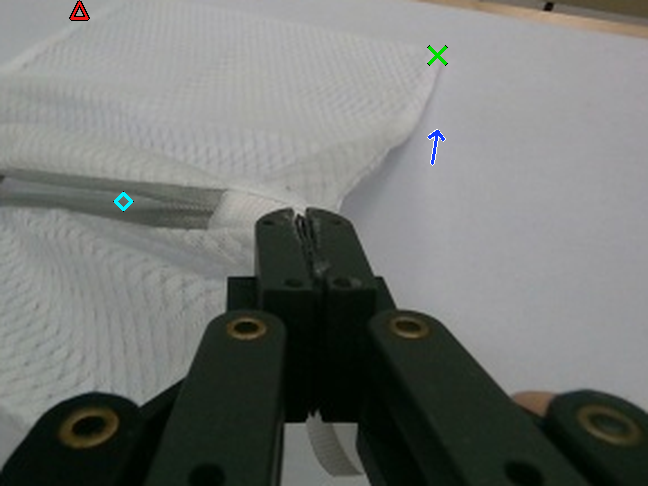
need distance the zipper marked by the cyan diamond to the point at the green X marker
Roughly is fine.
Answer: Best guess: 0.26 m.
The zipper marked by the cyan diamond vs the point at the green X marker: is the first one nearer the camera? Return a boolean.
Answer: True
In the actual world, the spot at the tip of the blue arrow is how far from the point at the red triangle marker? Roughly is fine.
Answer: approx 0.33 m
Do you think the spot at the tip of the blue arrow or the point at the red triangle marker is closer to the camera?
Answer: The spot at the tip of the blue arrow is closer.
